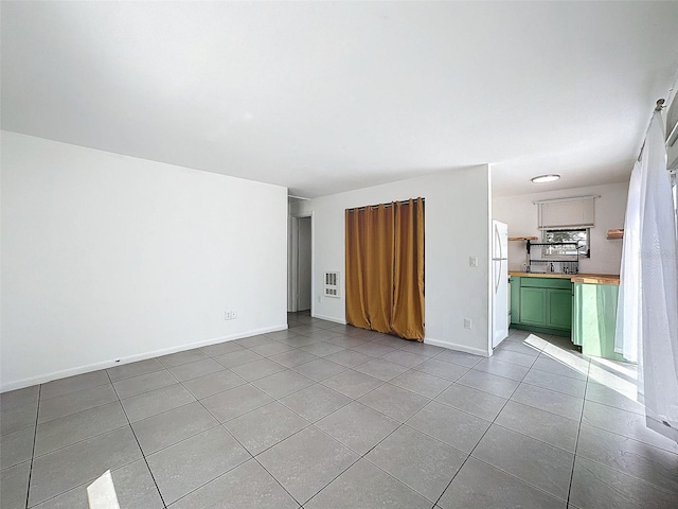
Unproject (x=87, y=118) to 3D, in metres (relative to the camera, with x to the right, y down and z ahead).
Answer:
(-2.14, -1.16, 2.39)

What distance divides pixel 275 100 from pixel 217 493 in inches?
98.3

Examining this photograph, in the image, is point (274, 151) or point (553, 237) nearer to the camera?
point (274, 151)

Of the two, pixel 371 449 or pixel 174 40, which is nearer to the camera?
pixel 174 40

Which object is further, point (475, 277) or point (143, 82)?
point (475, 277)

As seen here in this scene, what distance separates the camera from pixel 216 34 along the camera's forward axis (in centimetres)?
147

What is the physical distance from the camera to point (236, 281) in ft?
14.1

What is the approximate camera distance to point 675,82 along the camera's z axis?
1810mm

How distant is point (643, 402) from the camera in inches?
86.5

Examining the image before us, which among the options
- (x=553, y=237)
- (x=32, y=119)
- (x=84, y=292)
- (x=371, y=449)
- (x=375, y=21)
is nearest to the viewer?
(x=375, y=21)

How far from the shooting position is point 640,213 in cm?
245

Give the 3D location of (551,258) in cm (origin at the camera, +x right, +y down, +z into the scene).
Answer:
(386, 7, 511)

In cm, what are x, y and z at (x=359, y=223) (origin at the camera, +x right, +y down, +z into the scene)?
(36, -55, 495)

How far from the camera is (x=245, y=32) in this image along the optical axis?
57.6 inches

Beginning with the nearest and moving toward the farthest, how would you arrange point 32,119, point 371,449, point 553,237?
1. point 371,449
2. point 32,119
3. point 553,237

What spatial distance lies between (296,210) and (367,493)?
5339mm

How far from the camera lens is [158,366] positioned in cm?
324

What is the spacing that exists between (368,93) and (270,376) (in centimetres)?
277

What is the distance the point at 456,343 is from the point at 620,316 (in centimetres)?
177

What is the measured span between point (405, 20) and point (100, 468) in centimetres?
301

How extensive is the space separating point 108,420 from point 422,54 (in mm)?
3375

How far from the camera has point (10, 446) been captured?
6.19 feet

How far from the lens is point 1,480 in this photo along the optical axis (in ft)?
5.22
